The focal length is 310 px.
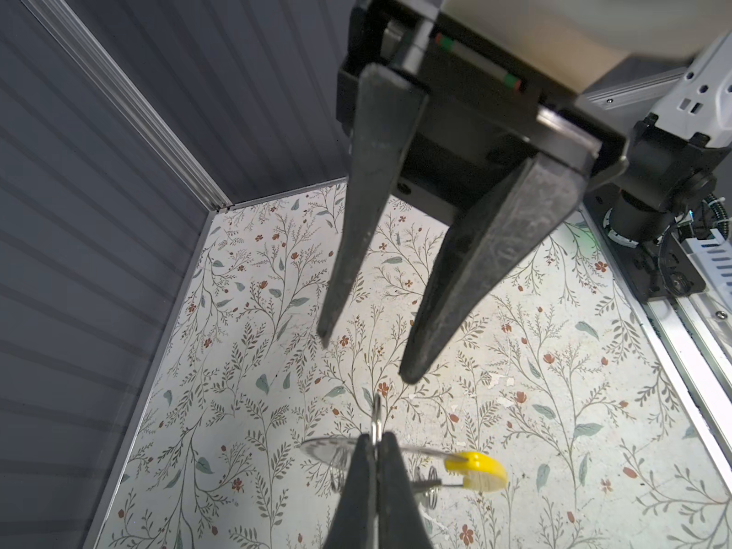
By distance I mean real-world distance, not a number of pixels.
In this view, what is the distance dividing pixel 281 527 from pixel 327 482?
67 millimetres

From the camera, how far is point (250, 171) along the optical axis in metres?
0.728

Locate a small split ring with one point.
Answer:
(377, 417)

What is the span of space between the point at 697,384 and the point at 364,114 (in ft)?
1.450

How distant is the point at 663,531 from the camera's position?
0.266m

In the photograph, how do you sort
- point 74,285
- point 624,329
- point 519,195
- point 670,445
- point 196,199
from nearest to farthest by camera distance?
point 519,195 < point 670,445 < point 624,329 < point 74,285 < point 196,199

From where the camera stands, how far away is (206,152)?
68.9 centimetres

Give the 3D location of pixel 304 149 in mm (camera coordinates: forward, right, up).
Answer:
(677, -134, 255)

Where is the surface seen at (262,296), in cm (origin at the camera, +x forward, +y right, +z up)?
(55.2, -18.2, -3.6)

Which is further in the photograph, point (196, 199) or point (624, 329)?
point (196, 199)

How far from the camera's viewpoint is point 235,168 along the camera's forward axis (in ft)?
2.371

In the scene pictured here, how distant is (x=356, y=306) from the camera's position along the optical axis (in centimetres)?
48.3

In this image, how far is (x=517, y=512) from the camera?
0.302 m

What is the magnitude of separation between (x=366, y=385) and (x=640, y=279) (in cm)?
36.8

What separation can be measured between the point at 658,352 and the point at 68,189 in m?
0.823

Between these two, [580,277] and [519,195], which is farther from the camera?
[580,277]

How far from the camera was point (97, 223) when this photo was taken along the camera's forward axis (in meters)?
0.518

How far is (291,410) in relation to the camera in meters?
0.427
